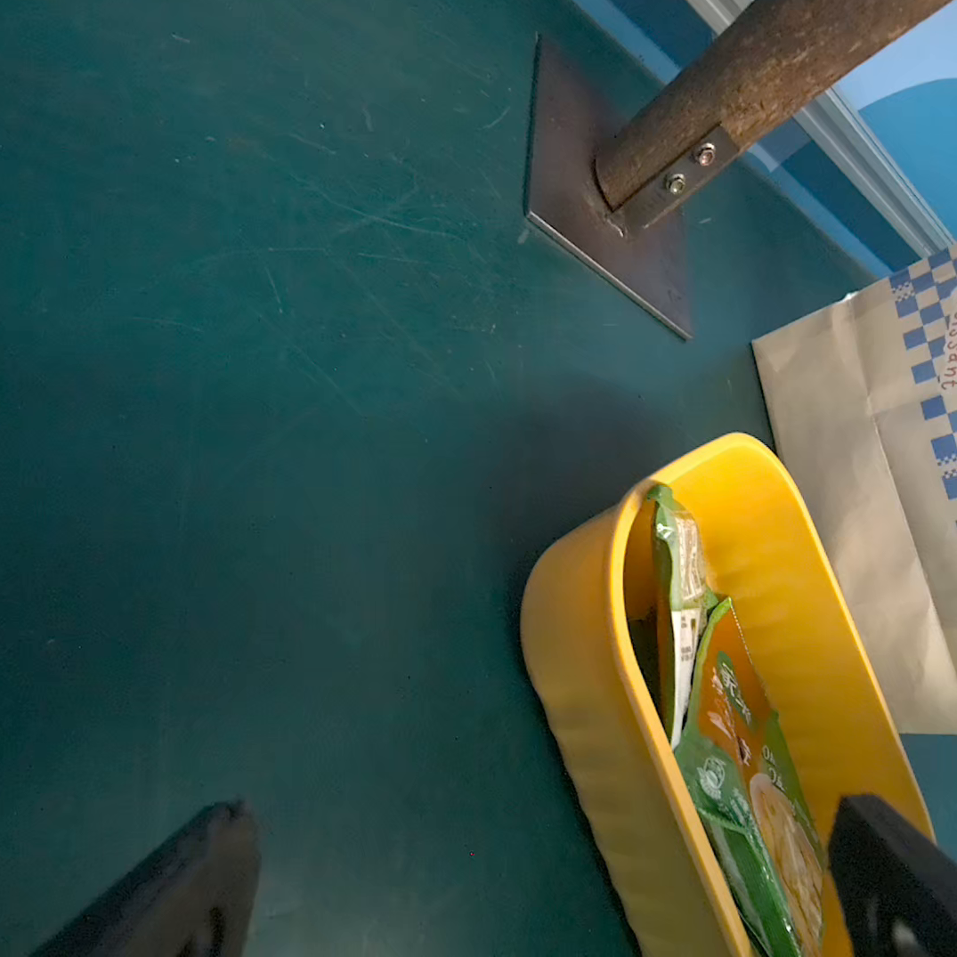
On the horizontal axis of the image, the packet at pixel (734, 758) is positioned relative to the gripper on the right.
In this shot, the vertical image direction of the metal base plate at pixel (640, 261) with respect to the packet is up.
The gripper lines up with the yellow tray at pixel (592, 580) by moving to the right.
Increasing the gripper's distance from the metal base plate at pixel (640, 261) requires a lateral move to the left.
